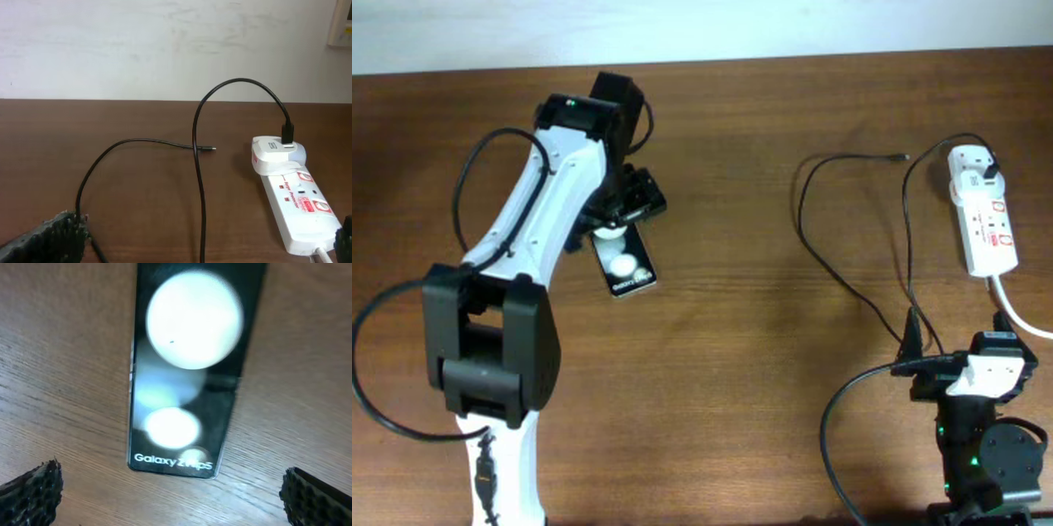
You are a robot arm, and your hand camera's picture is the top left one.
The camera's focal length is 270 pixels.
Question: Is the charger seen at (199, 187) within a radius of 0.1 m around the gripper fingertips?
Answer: Nope.

